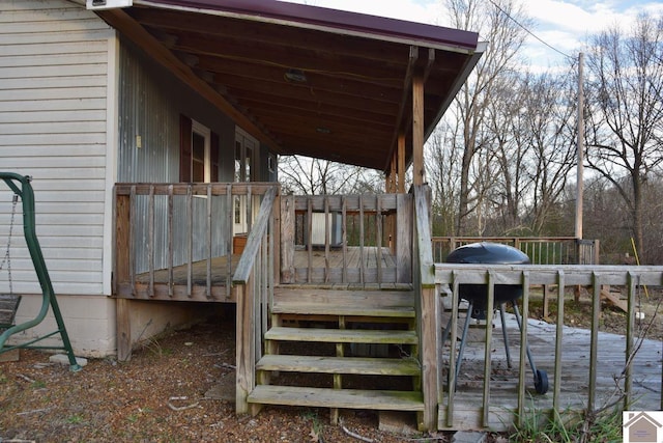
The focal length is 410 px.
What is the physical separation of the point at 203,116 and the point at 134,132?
229 centimetres

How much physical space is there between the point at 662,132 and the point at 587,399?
17.9m

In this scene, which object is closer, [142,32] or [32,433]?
[32,433]

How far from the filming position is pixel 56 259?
171 inches

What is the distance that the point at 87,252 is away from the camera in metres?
4.29

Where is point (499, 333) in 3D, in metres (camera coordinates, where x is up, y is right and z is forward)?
(-1.37, 2.06, 5.07)

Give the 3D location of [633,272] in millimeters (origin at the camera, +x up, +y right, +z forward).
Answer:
(-326, 1941, 2658)

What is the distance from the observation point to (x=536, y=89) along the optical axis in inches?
770

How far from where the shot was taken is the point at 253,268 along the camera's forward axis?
3.15 metres

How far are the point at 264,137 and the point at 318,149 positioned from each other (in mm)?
1699

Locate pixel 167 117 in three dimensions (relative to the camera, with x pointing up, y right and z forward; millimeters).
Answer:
(1398, -2216, 5582)

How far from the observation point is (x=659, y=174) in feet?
53.2

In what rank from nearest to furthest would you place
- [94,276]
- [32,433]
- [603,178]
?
1. [32,433]
2. [94,276]
3. [603,178]

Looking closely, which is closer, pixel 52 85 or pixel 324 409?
pixel 324 409

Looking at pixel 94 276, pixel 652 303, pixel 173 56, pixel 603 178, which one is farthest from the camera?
pixel 603 178

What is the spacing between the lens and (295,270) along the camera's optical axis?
4090 mm

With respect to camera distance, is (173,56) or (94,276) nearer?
(94,276)

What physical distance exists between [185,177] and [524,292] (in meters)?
5.00

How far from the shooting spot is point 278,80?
5.62m

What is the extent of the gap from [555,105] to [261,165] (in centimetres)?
1595

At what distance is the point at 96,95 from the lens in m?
4.30

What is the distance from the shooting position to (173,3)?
3797 mm

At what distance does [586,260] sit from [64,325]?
35.8ft
